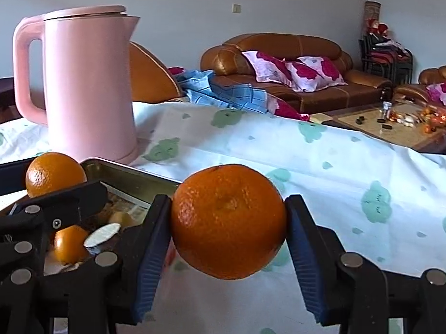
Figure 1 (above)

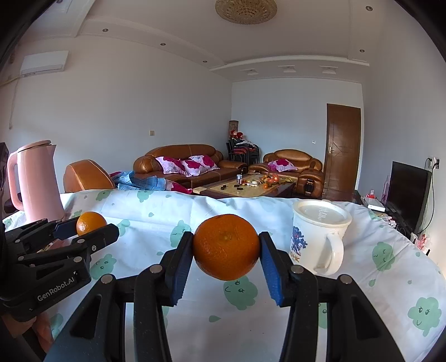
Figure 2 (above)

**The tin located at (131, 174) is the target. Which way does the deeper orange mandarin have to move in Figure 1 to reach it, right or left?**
left

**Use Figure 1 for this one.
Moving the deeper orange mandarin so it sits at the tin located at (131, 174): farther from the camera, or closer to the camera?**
farther

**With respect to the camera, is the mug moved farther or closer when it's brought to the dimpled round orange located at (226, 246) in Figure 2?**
closer

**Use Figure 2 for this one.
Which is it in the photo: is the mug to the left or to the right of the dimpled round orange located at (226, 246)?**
right

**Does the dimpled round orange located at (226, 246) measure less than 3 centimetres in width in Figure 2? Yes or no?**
no

